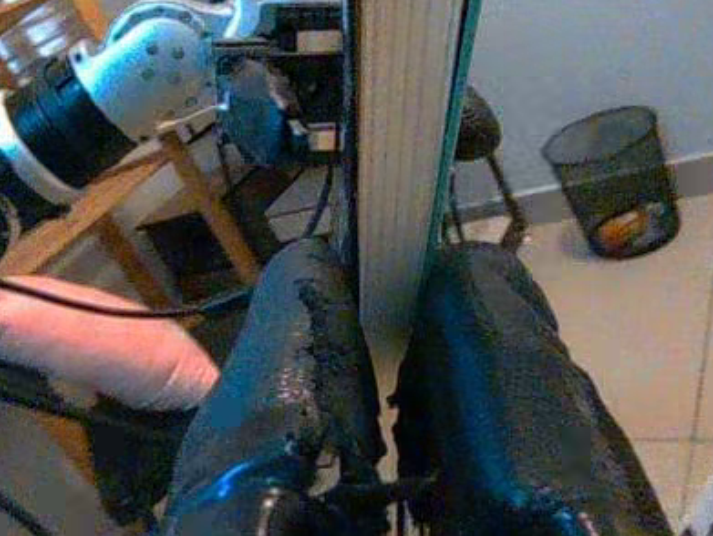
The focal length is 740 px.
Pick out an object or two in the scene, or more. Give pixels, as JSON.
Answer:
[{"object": "wooden shelf", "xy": [19, 10]}, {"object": "black wire bin", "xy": [620, 179]}]

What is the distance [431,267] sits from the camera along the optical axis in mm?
82

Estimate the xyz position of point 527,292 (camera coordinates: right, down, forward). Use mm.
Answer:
(19, 3, 81)

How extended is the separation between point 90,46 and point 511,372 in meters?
0.315

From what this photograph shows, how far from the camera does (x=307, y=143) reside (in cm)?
21.7

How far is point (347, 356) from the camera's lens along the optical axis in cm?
7.1

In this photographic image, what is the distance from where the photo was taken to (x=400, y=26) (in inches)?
2.60

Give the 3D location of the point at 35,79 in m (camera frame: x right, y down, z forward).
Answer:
(-0.151, -0.088, 0.331)

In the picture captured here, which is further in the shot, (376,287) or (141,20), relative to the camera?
(141,20)

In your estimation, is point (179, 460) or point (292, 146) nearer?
point (179, 460)

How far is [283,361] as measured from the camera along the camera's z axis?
0.067 meters

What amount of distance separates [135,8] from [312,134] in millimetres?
152

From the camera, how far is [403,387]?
0.084m

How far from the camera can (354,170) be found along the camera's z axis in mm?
76

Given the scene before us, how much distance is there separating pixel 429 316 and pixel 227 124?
0.184 m

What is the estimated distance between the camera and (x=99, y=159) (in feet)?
1.113
